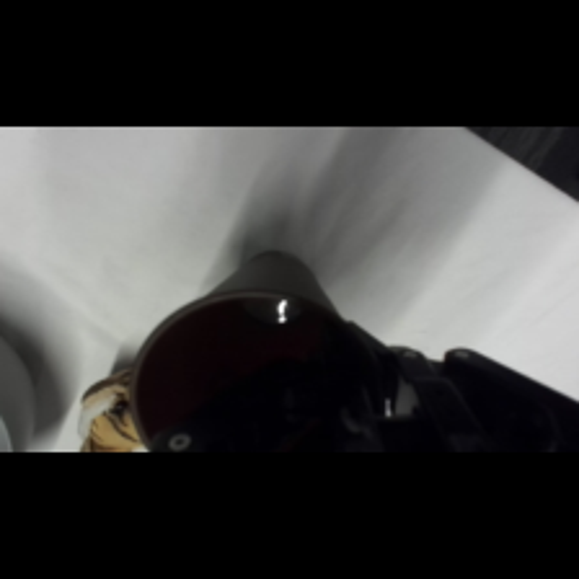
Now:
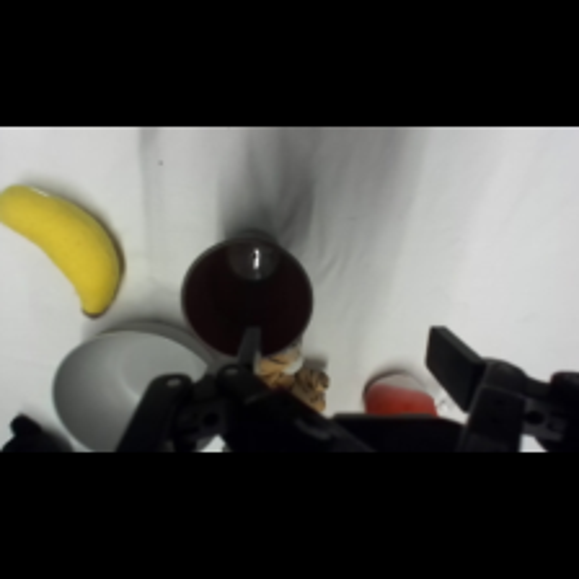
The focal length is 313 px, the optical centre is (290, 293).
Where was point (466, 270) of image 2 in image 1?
hidden
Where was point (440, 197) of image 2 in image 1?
[434, 288]
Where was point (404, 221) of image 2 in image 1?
[380, 299]
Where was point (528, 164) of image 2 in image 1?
[543, 290]
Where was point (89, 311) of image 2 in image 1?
out of view
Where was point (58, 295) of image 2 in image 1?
out of view
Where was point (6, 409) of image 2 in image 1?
out of view
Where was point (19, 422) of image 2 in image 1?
out of view
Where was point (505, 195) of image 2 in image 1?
[504, 315]
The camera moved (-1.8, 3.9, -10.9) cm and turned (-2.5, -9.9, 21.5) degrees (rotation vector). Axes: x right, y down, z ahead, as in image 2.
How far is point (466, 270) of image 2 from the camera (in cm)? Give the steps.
Same point in image 1: hidden, so can't triangulate
Depth by eye ~ 36.2 cm
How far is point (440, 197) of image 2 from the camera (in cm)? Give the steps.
Same point in image 1: (434, 288)
Lens distortion: small
With the camera's turn undone = (434, 288) rotated by (2.5, 9.9, -21.5) degrees = (489, 205)
Parallax in x = 489 - 440 = 49 px
Pixels from centre = 489 - 290 = 199 px
Depth = (focal length * move right - pixels from centre * move ahead) / parallax = (313 * (-1.8) - 199 * (-10.9)) / 49 = (-563.4 - (-2169.1)) / 49 = 1605.7 / 49 = 32.8 cm
